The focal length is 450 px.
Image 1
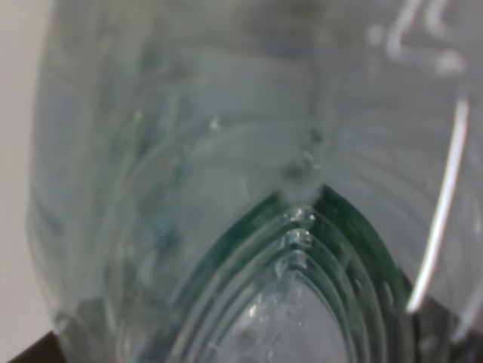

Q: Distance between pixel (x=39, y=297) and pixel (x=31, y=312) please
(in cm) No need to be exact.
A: 1
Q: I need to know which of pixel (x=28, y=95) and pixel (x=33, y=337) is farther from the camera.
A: pixel (x=33, y=337)
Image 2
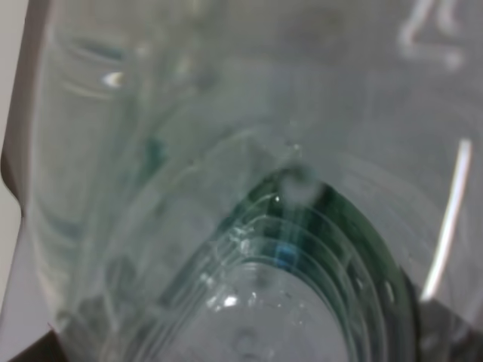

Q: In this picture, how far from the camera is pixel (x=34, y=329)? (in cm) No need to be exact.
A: 35
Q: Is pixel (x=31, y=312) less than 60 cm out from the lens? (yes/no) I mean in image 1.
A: yes
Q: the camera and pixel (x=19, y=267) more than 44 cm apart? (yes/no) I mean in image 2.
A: no
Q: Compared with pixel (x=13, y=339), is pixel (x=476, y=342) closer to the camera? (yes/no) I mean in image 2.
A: yes
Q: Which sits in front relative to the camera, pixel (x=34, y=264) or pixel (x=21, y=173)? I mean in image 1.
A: pixel (x=21, y=173)
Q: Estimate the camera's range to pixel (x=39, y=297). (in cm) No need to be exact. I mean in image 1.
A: 26
